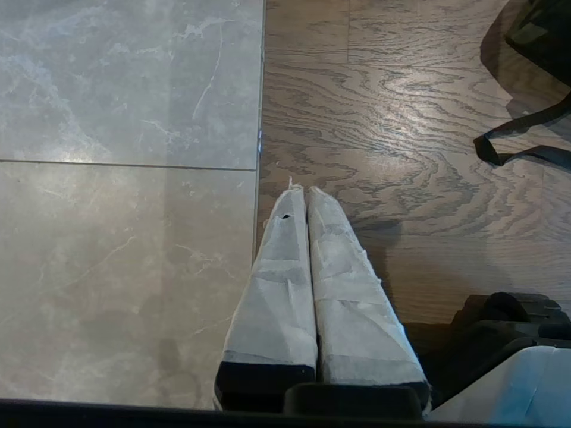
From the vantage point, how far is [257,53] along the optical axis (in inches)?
23.00

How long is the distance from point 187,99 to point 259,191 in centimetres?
17.9

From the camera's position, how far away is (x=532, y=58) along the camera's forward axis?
57.9 centimetres

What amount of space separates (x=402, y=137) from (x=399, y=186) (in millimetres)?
76

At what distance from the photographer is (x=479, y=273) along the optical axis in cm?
59.8

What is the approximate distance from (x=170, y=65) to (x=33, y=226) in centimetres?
33.5

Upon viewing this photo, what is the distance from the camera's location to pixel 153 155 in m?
0.587

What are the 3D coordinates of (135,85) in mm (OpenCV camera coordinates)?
(-231, -198, 584)

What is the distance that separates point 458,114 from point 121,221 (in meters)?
0.544

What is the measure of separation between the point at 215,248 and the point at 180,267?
63mm

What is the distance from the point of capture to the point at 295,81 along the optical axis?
0.586 m

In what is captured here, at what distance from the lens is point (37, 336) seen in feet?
1.954

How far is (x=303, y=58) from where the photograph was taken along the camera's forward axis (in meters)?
0.586

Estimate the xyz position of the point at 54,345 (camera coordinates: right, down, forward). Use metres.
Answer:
(-0.371, 0.211, 0.595)

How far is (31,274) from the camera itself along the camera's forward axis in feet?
1.945

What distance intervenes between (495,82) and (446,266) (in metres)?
0.288

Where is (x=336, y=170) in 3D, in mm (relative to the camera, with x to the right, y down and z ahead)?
(80, -66, 591)

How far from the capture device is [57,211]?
1.933 ft
